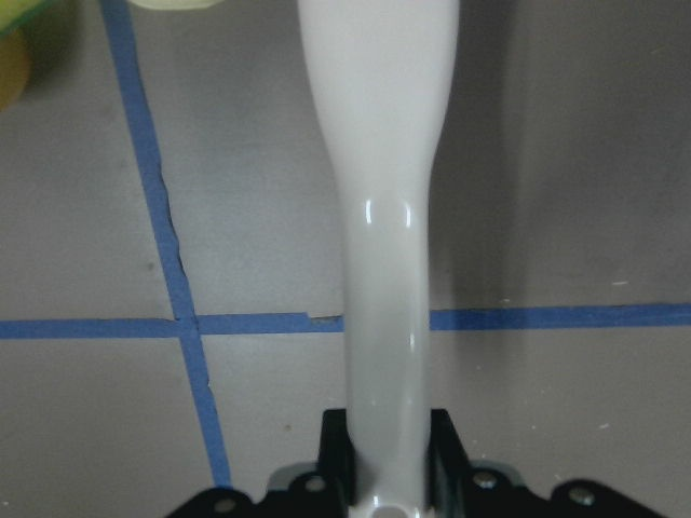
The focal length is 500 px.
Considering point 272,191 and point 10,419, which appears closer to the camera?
point 272,191

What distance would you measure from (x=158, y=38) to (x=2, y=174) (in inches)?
3.49

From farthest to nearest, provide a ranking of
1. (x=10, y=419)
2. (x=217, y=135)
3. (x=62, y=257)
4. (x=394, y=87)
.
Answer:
(x=10, y=419), (x=62, y=257), (x=217, y=135), (x=394, y=87)

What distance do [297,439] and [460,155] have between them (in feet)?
0.497

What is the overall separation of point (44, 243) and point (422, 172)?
17.1cm

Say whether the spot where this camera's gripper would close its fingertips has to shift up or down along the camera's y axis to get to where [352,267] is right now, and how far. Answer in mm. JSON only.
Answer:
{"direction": "up", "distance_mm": 56}

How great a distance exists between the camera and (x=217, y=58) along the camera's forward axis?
0.577 ft

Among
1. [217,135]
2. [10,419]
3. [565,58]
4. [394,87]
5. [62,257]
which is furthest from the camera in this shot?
[10,419]

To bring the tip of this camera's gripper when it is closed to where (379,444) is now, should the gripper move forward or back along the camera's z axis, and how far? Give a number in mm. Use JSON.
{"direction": "back", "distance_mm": 28}

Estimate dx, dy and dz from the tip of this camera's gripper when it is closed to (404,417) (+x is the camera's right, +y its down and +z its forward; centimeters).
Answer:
(0.3, -1.7, -2.8)

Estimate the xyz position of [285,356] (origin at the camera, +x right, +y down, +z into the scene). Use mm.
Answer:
(-27, 42, 222)

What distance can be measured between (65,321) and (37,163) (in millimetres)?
72

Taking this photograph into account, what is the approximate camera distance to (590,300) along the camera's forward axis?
0.197 m

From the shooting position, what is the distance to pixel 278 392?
9.05 inches

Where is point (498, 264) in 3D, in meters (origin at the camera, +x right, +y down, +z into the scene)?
(0.059, 0.002, 0.195)

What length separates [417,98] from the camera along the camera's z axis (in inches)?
4.77

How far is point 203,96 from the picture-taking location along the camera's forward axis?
181 mm

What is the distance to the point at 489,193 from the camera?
0.184 meters

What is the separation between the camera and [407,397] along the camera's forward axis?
5.19 inches

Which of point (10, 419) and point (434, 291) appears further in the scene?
point (10, 419)

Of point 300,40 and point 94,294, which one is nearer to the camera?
point 300,40

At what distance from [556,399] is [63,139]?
228 mm

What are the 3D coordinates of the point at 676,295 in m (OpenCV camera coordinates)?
(0.127, 0.013, 0.192)

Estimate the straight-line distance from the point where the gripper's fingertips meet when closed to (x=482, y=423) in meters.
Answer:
0.082

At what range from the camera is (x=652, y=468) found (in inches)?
8.87

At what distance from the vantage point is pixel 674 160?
17.3 cm

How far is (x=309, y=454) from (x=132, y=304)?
0.358ft
